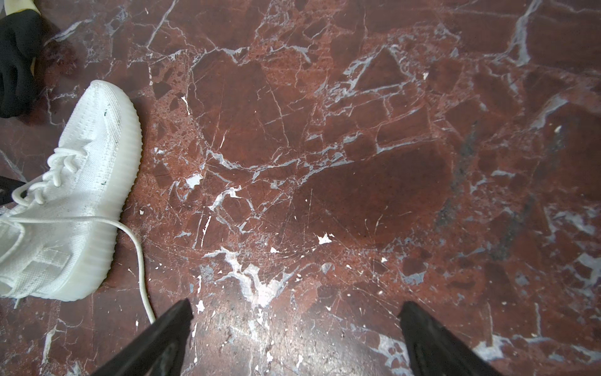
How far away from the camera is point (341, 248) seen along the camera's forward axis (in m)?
0.189

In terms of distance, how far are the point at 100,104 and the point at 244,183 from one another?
0.203 m

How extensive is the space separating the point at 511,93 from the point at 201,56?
317 millimetres

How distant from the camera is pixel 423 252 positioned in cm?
17.3

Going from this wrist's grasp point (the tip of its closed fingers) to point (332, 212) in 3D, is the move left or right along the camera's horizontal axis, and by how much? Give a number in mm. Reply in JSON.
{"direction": "right", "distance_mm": 37}

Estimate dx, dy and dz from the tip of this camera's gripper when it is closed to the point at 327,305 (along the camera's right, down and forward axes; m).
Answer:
(0.032, 0.045, 0.091)

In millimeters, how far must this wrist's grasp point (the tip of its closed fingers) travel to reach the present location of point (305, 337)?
117

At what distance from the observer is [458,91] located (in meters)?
0.183

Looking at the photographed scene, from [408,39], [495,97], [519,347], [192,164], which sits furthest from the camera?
[192,164]

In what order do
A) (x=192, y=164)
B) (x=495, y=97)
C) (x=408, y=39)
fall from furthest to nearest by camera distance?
(x=192, y=164) → (x=408, y=39) → (x=495, y=97)

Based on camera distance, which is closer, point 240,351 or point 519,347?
point 519,347

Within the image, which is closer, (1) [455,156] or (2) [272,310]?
(1) [455,156]

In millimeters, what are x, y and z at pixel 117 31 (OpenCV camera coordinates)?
(-261, -220, 315)

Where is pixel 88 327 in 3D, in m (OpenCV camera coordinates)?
(-0.241, 0.153, 0.249)

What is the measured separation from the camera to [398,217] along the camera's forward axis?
0.181m

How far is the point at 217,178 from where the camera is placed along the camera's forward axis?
23.3cm

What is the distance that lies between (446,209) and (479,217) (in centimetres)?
2.2

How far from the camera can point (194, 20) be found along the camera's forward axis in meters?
0.277

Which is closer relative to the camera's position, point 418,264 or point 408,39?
point 418,264

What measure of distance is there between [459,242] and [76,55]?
55.3 cm

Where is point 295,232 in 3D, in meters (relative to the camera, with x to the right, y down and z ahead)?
(0.003, 0.038, 0.202)

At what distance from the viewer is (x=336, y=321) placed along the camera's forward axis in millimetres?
182

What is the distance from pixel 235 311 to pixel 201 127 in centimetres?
19.0

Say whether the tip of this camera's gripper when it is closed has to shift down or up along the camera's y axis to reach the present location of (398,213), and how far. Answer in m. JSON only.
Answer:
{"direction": "up", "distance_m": 0.031}

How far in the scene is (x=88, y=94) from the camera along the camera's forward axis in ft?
0.852

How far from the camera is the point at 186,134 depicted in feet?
0.826

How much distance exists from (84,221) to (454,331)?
0.358 m
